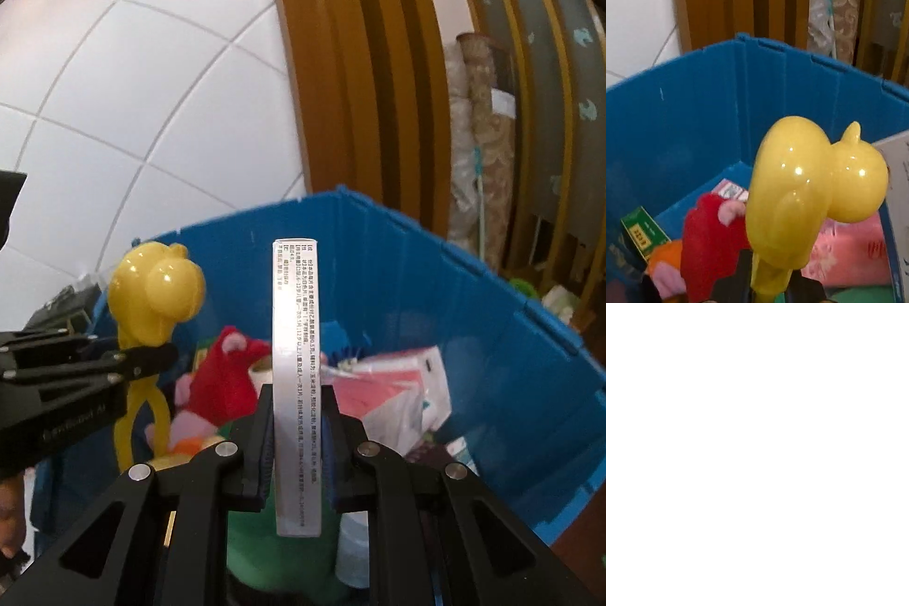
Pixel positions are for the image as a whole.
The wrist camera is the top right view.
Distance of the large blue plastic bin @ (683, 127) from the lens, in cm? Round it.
47

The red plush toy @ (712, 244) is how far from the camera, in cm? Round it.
22

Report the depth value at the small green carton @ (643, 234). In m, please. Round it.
0.39

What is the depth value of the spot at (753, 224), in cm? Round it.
7

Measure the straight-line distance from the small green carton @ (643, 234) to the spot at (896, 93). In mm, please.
441

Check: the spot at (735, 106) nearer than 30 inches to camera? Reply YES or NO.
YES

